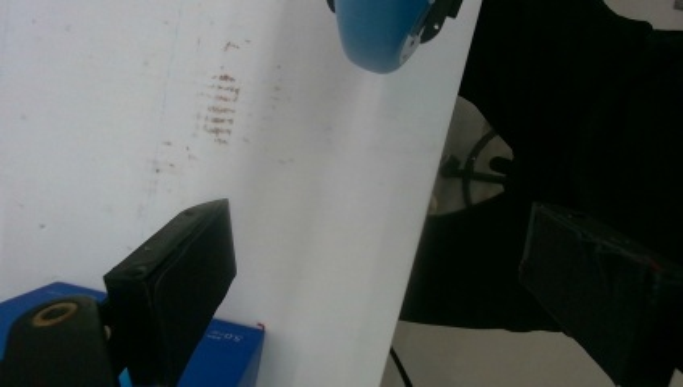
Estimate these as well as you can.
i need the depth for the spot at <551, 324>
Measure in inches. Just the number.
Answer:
18.5
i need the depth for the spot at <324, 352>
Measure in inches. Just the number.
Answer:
15.6
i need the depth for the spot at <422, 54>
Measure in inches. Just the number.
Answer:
14.3
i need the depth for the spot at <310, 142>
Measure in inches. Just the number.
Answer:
14.7
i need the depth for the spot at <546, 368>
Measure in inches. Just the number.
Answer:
40.4
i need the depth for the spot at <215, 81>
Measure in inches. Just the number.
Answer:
14.5
